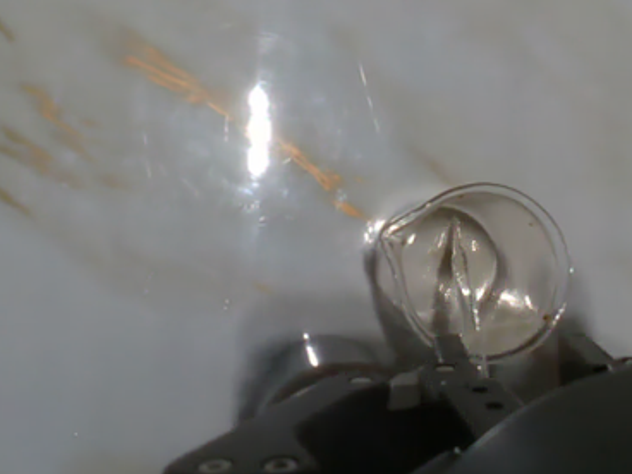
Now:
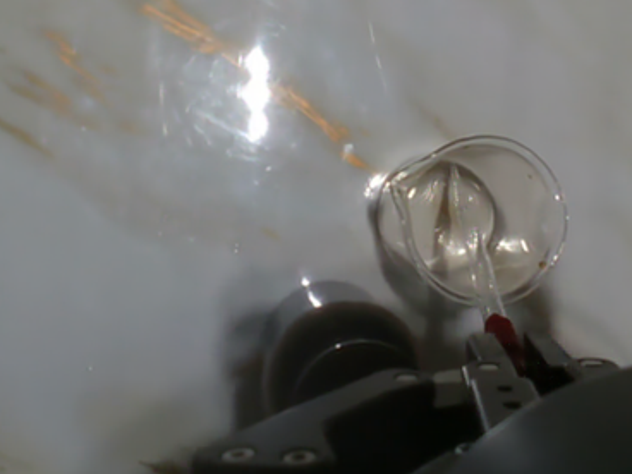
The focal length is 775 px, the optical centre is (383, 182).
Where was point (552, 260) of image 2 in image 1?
[557, 313]
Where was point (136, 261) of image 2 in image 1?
[123, 322]
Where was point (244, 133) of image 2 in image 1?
[233, 183]
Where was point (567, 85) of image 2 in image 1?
[568, 123]
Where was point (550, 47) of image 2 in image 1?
[549, 85]
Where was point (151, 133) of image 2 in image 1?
[137, 187]
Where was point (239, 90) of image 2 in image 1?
[227, 140]
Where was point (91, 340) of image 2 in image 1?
[77, 408]
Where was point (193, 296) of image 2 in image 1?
[183, 357]
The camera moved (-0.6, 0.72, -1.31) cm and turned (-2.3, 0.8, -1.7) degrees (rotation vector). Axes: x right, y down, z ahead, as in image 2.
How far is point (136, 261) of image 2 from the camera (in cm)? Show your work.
In image 1: (123, 322)
Lens distortion: small
Without the rotation = (123, 322) rotated by (2.3, -0.8, 1.7) degrees = (109, 283)
Shift in x = 109 - 136 = -27 px
Pixels from centre = 109 - 383 = -274 px
Depth = (focal length · move right - pixels from centre · move ahead) / shift = (775 · (-0.6) - (-274) · (-1.31)) / (-27) = (-465 - 358.94) / (-27) = -823.94 / (-27) = 30.5 cm
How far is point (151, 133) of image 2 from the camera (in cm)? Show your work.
In image 1: (137, 187)
Lens distortion: small
Without the rotation = (137, 187) rotated by (2.3, -0.8, 1.7) degrees = (125, 148)
Shift in x = 125 - 151 = -26 px
Pixels from centre = 125 - 383 = -258 px
Depth = (focal length · move right - pixels from centre · move ahead) / shift = (775 · (-0.6) - (-258) · (-1.31)) / (-26) = (-465 - 337.98) / (-26) = -802.98 / (-26) = 30.9 cm
